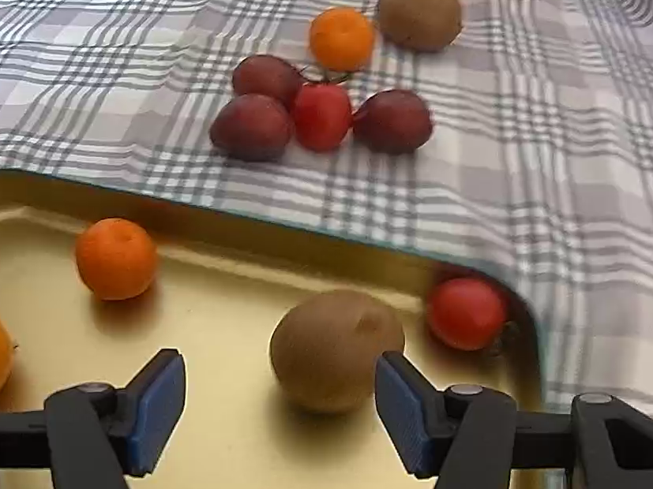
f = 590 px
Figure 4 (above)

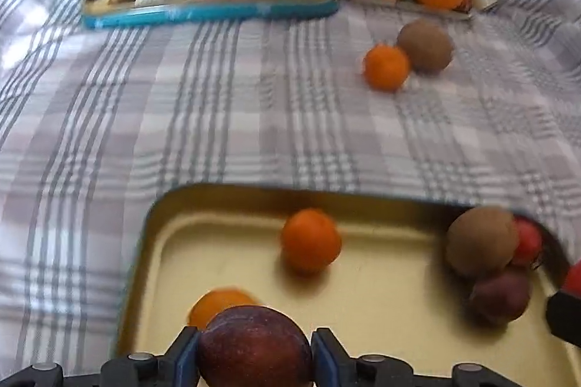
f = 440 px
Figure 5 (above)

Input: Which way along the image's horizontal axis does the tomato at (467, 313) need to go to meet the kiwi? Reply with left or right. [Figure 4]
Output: left
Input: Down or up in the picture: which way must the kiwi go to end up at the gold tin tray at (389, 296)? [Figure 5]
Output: down
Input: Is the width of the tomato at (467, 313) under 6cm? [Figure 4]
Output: yes
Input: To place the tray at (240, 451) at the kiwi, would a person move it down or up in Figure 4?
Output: up
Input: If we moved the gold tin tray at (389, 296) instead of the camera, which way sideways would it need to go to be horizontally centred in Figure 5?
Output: left
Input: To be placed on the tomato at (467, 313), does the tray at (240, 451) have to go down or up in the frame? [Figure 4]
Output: up
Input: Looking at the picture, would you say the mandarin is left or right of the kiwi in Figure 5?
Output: left
